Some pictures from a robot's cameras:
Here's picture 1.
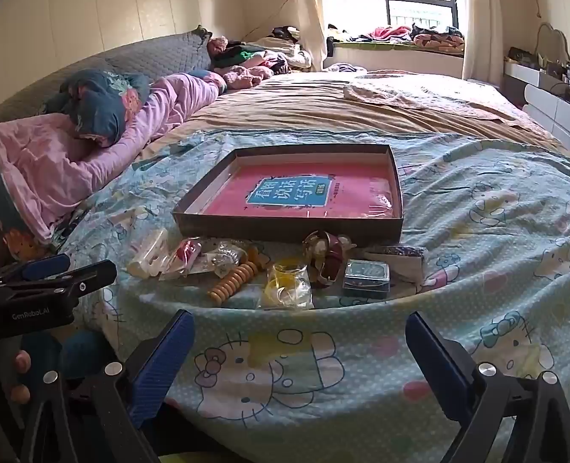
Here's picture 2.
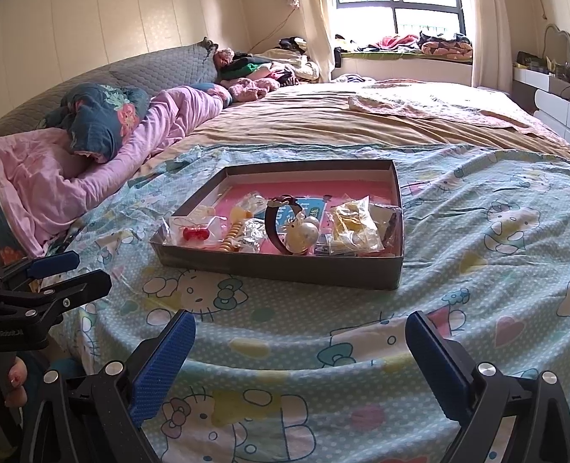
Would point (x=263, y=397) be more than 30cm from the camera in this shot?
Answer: No
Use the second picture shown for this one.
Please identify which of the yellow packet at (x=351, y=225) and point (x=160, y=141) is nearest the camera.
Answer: The yellow packet at (x=351, y=225)
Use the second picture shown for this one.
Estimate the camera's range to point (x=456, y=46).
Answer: 171.4cm
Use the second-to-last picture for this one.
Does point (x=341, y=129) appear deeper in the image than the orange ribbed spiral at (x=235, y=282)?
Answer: Yes
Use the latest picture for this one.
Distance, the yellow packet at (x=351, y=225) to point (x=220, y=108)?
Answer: 132.2cm
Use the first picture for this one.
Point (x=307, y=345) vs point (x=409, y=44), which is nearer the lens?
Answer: Point (x=307, y=345)
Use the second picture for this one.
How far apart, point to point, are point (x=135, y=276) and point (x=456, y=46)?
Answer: 308.8cm
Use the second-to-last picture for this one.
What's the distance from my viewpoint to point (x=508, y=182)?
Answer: 32.6cm
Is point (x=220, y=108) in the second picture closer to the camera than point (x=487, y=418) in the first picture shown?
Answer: No
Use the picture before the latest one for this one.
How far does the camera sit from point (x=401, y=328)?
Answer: 19.6cm
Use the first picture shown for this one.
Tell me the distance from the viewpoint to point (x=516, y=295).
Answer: 18.5cm
